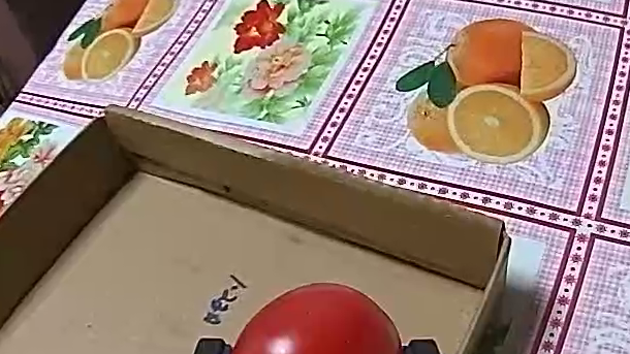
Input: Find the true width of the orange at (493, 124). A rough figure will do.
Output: Something like 0.04 m.
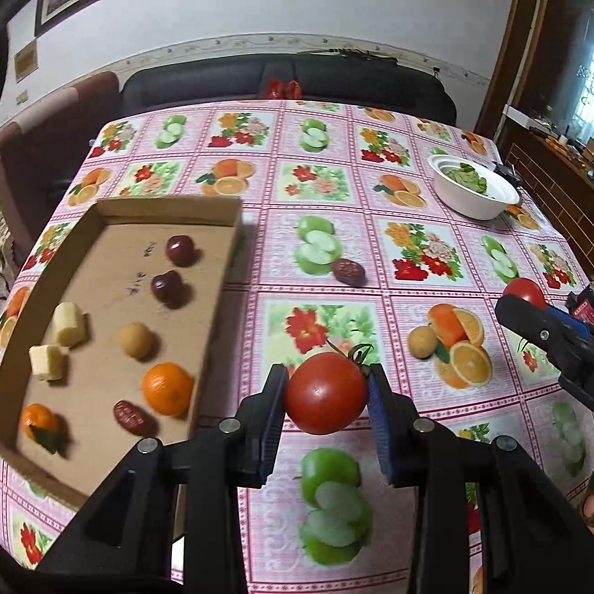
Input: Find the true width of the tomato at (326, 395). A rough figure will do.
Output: Something like 0.03 m.
